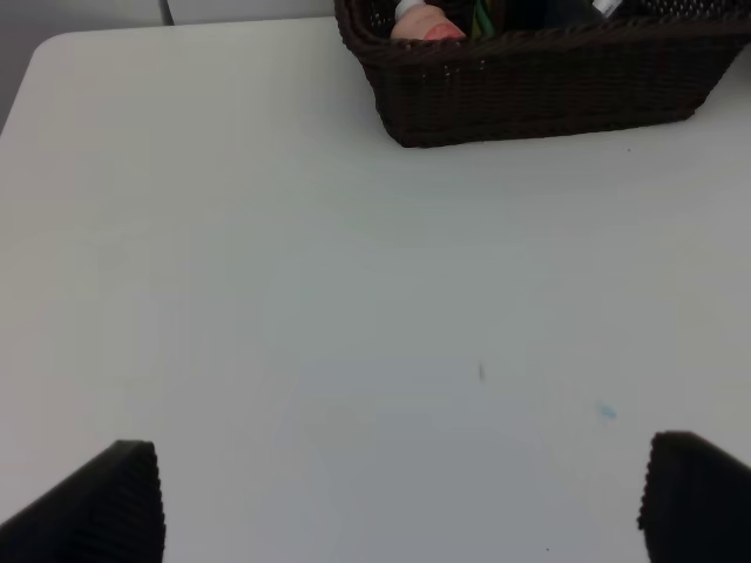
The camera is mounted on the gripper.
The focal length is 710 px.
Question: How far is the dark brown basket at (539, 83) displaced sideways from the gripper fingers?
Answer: right: 0.10 m

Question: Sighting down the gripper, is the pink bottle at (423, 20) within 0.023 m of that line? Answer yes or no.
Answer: no

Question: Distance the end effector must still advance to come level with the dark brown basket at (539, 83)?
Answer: about 0.38 m

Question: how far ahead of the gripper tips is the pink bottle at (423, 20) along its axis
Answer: about 0.42 m

